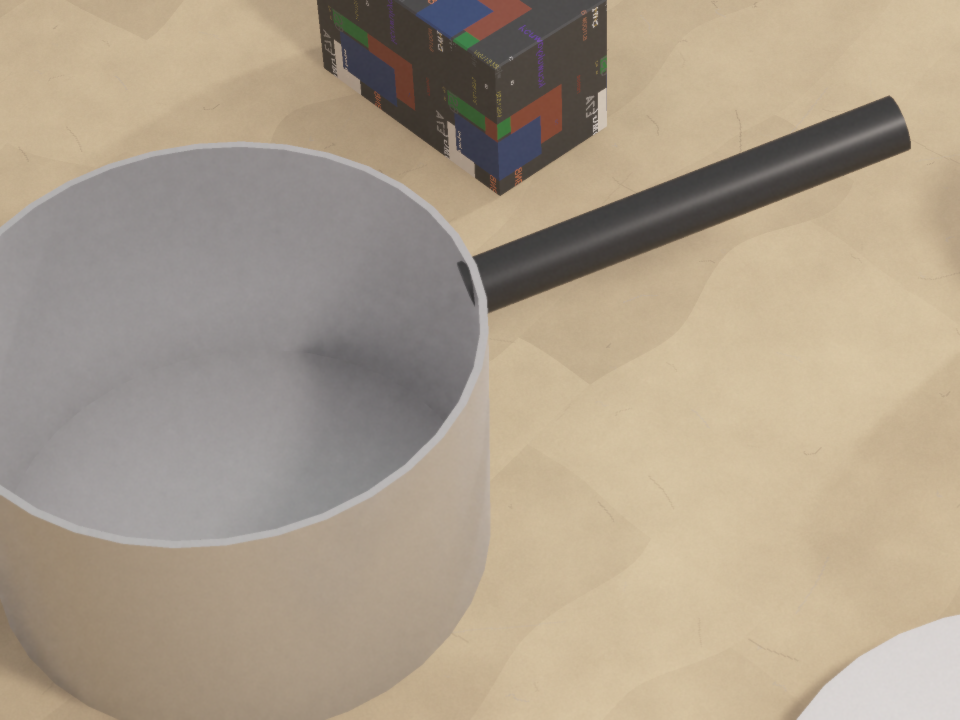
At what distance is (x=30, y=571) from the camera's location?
0.882 metres

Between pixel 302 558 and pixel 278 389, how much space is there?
0.626 ft

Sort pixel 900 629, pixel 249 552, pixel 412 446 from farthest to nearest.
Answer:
1. pixel 412 446
2. pixel 900 629
3. pixel 249 552

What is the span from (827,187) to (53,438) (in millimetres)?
354

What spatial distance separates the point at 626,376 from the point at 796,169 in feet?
0.484

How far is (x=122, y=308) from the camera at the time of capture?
101.1 centimetres

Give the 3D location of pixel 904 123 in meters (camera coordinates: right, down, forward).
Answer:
(0.156, -0.087, 0.924)

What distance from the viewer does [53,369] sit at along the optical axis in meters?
1.001

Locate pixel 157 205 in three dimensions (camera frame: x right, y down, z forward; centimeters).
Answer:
(-12.6, -6.0, 98.4)

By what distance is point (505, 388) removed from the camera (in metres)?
1.034

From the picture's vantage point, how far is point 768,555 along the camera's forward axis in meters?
0.970

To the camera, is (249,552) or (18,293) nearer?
(249,552)

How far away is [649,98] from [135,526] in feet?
1.074

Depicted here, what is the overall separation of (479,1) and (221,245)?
0.561ft

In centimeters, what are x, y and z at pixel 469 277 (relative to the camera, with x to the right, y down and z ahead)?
(-0.4, -3.0, 91.8)

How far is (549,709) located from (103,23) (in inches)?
17.75

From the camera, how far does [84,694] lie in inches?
36.50

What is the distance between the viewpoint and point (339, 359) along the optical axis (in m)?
1.042

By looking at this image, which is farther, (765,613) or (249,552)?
(765,613)

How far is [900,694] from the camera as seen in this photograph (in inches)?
35.74

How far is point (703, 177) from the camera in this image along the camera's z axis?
3.031 ft

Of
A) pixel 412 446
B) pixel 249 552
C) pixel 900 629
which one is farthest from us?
pixel 412 446
